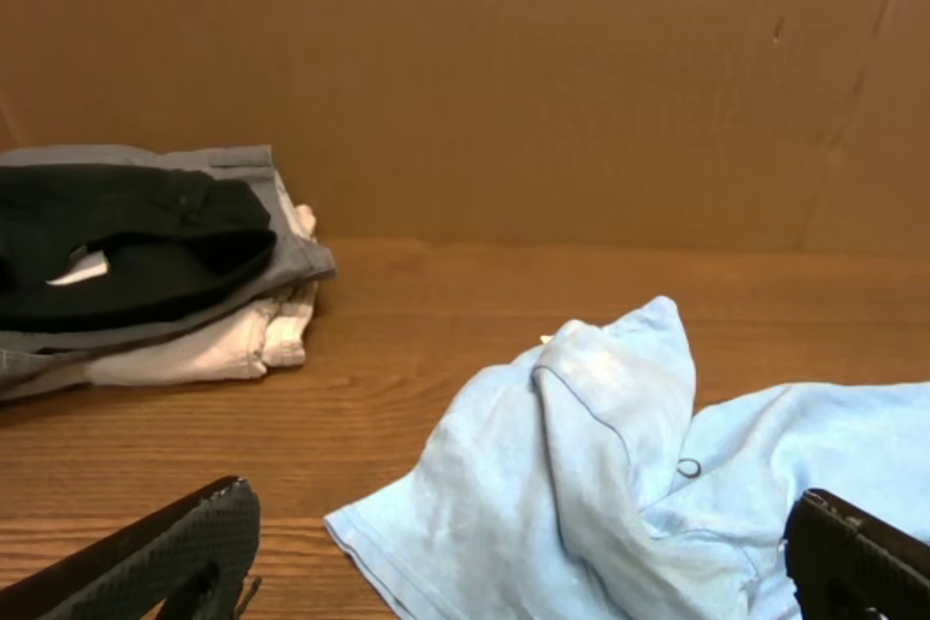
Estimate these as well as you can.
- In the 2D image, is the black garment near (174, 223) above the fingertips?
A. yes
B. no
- A
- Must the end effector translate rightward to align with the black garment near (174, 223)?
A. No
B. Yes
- A
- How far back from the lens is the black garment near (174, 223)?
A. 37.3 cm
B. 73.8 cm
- A
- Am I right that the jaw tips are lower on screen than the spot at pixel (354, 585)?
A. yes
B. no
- B
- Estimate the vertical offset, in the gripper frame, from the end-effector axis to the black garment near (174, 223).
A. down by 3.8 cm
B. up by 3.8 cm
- A
